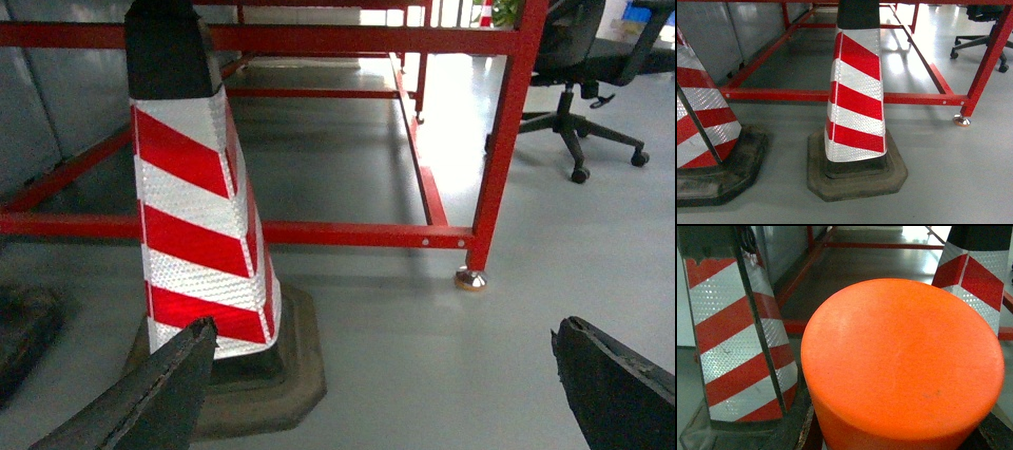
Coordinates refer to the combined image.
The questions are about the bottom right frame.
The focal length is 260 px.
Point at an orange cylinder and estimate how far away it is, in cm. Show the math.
Position in the image: (902, 378)
Edges: (805, 379), (1004, 379)
Span in the image = 1004 - 805 = 199 px
True span ~ 4.7 cm
Depth = focal length * true span / span in the image = 260 * 4.7 / 199 = 6.1 cm
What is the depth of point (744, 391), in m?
0.620
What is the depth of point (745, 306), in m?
0.532
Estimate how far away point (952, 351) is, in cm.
6.2
